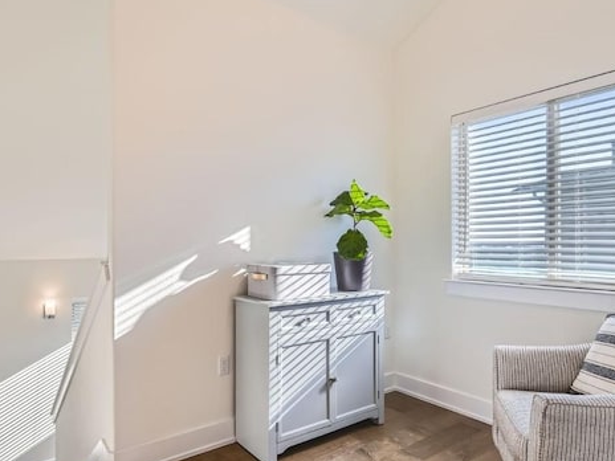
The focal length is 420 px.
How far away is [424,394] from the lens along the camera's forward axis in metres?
3.08

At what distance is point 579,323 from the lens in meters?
2.41

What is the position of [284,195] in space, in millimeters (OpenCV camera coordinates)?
(-152, -218, 2678)

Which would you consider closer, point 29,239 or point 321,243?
point 321,243

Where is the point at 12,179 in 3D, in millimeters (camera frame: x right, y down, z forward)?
(-2260, -392, 3088)

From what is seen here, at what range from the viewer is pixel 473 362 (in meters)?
2.82

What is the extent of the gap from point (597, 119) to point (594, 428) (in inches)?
66.2

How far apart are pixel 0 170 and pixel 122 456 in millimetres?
2336

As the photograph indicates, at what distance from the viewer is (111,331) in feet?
6.58

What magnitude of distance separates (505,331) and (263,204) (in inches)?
66.2

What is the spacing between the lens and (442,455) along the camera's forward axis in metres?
2.27

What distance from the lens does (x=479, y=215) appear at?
115 inches

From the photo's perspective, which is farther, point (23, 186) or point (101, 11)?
point (23, 186)

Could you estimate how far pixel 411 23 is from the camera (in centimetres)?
318

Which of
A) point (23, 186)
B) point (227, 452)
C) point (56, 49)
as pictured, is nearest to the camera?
point (227, 452)

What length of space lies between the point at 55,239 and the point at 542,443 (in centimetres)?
401

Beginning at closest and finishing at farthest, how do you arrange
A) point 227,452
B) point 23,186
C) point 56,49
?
point 227,452, point 56,49, point 23,186

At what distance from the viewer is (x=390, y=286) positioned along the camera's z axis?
10.7 feet

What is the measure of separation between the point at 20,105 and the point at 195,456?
252 cm

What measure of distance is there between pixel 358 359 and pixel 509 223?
1.28m

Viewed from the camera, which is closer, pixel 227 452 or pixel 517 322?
pixel 227 452

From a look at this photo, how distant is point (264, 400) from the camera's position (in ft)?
7.01

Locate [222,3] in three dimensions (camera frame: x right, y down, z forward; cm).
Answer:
(-49, -128, 242)
